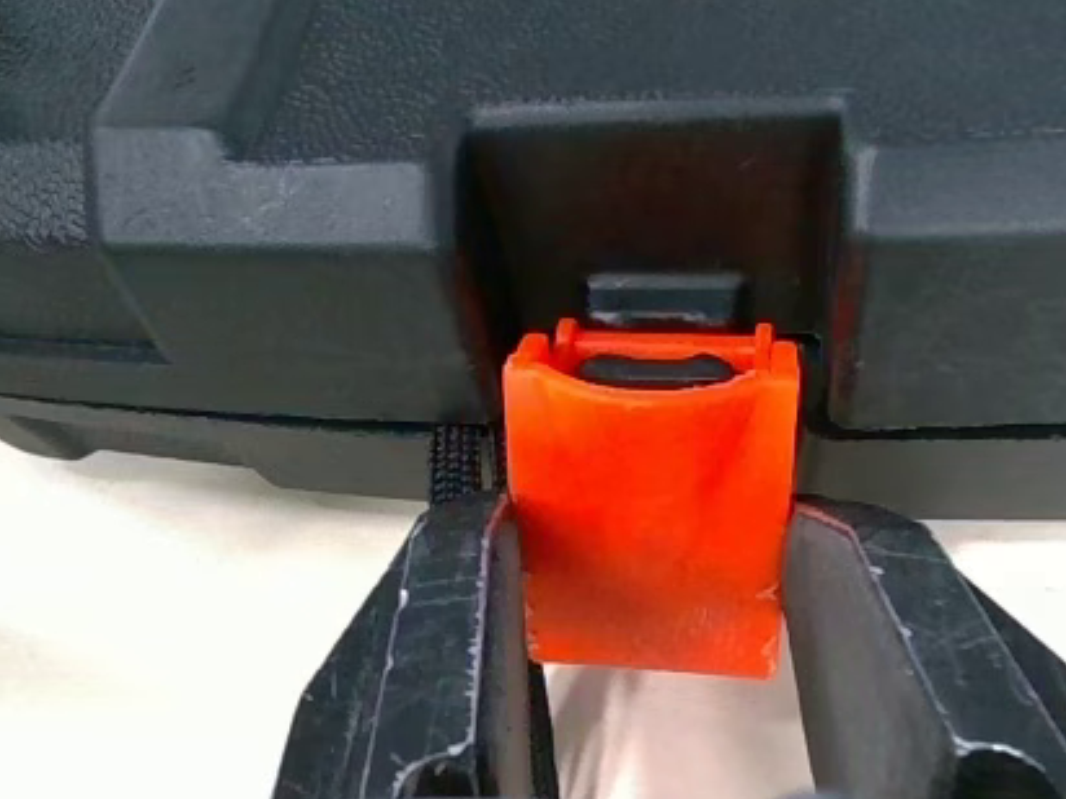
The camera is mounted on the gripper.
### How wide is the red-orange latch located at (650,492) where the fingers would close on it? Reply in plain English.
Measured across, the red-orange latch located at (650,492) comes to 27 millimeters.

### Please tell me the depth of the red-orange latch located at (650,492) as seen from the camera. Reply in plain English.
Seen from the camera, the red-orange latch located at (650,492) lies at a depth of 99 millimeters.

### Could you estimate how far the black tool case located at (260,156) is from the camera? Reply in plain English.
The z-distance from the camera to the black tool case located at (260,156) is 95 millimeters.

